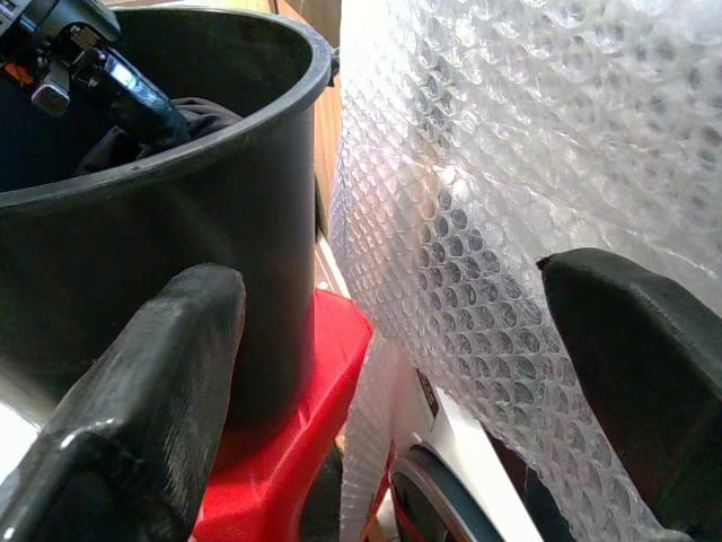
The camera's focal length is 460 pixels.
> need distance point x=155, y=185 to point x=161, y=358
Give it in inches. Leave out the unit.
4.8
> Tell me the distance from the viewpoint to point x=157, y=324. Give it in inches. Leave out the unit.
2.6
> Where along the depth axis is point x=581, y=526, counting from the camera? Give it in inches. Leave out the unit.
5.4
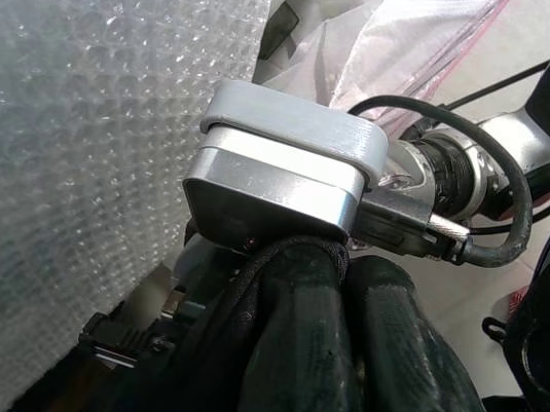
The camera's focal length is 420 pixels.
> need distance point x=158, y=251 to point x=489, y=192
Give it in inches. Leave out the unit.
8.2
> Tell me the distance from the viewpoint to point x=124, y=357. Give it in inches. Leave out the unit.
5.1
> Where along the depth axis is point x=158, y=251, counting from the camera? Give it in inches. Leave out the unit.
9.8
